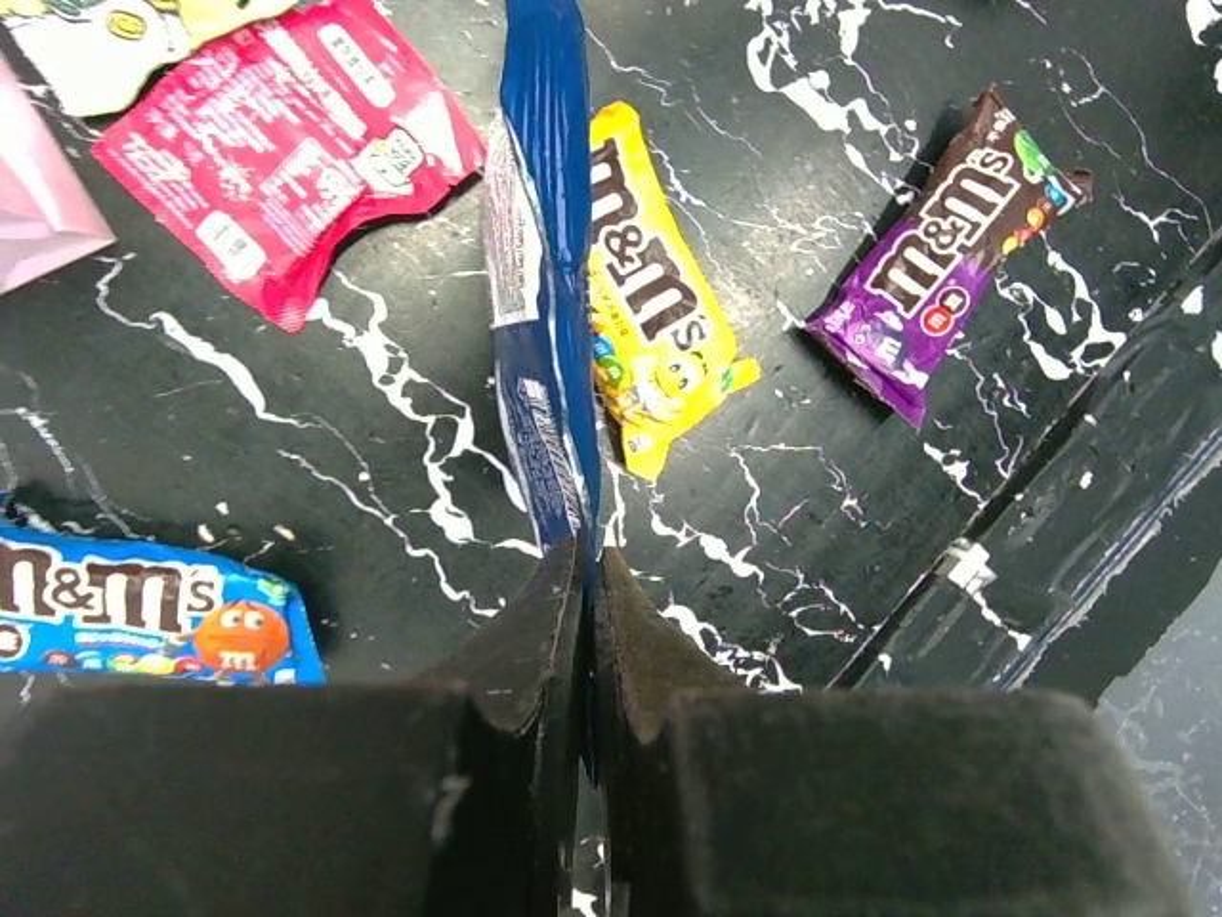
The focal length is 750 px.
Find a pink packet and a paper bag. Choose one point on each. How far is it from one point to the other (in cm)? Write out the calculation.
Pink packet: at (308, 125), depth: about 25.3 cm
Paper bag: at (52, 224), depth: about 21.9 cm
Offset across the image: about 7.7 cm
Depth offset = 25.3 - 21.9 = 3.4 cm
Distance = sqrt(offset across the image^2 + depth offset^2) = sqrt(7.7^2 + 3.4^2) = 8.4 cm
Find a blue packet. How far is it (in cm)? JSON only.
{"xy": [86, 606], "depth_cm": 25.0}
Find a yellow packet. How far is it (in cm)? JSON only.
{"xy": [669, 367], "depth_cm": 27.4}
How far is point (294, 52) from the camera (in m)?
0.25
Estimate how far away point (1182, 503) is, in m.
0.36
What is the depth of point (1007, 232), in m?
0.28
